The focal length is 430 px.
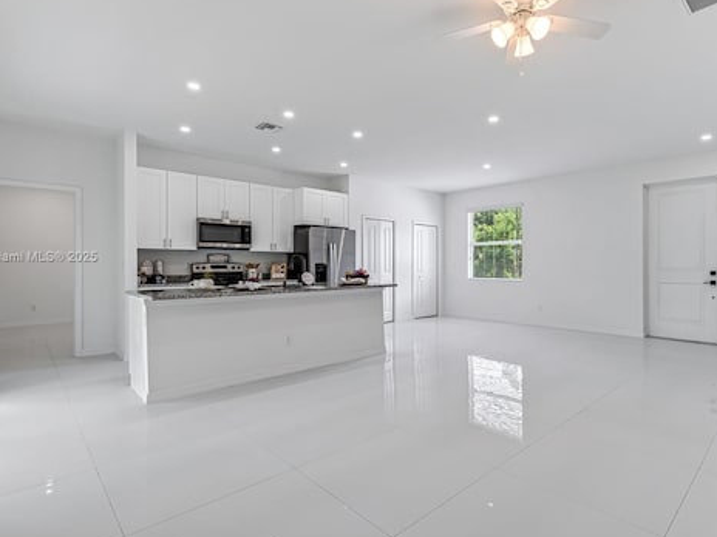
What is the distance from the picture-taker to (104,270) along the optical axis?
5.79 metres

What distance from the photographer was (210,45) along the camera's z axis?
3207mm

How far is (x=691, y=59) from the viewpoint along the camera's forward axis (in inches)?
121

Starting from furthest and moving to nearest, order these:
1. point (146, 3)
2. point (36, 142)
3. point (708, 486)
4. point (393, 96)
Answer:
point (36, 142) → point (393, 96) → point (146, 3) → point (708, 486)

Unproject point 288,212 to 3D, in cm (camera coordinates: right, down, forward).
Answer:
(-113, -94, 715)

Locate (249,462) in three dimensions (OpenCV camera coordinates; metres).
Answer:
(-0.63, 1.14, 2.61)

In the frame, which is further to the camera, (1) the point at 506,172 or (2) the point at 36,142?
(1) the point at 506,172

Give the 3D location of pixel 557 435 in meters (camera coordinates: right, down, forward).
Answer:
(1.35, 1.13, 2.80)

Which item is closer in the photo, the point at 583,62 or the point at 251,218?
the point at 583,62

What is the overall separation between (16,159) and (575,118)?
20.9 ft

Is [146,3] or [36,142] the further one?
[36,142]

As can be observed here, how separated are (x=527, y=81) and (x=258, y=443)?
11.7 ft

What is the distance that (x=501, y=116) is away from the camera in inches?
176

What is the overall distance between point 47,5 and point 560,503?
13.4 ft

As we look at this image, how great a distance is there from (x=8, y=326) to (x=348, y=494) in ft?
28.5

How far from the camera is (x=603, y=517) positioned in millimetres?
1909

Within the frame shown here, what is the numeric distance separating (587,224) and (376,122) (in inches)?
168

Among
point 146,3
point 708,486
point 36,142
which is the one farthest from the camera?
point 36,142

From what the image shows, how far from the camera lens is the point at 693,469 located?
7.55 feet

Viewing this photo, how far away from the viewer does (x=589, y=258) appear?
686 centimetres

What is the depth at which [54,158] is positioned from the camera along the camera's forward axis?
18.0 ft

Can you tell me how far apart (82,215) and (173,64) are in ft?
10.1

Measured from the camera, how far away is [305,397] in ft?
12.5
